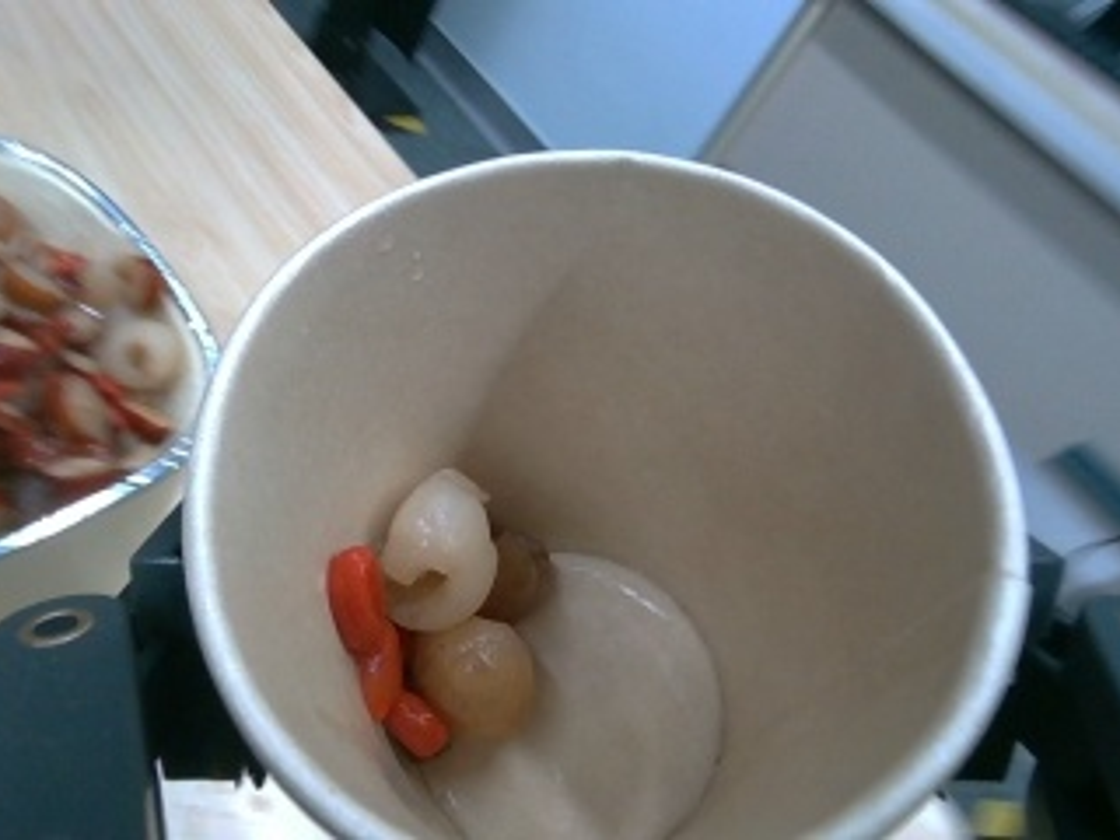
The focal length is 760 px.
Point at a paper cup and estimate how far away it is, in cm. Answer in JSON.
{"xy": [589, 323], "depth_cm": 11.4}
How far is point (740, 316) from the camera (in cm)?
9.7
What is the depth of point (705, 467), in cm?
12.1
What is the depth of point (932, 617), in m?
0.073
